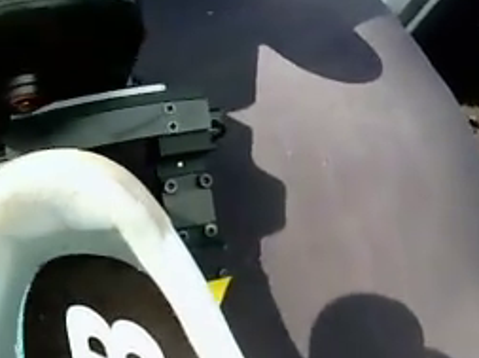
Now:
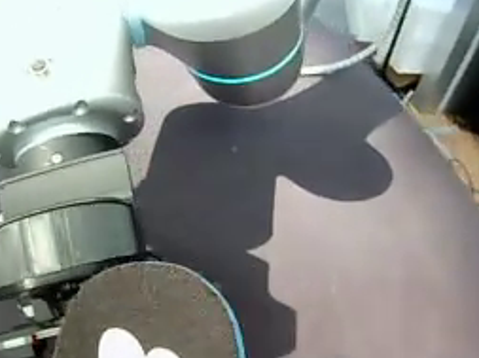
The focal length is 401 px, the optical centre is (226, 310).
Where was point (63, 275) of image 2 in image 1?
[20, 6]
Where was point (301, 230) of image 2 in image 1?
[287, 102]
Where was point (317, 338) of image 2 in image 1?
[308, 217]
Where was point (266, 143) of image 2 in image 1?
[246, 13]
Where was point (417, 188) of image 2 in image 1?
[408, 85]
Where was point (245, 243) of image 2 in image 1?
[225, 105]
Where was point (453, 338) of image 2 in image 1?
[449, 241]
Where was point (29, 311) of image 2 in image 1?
out of view
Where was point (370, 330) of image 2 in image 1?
[366, 219]
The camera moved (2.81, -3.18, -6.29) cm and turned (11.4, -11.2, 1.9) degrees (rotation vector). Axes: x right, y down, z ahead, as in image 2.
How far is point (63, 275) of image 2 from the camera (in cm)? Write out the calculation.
In image 1: (20, 6)
Lens distortion: too large to triangulate
Depth by eye ≈ 13.4 cm
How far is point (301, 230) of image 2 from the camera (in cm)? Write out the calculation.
In image 1: (287, 102)
Lens distortion: too large to triangulate
Depth by eye ≈ 33.7 cm
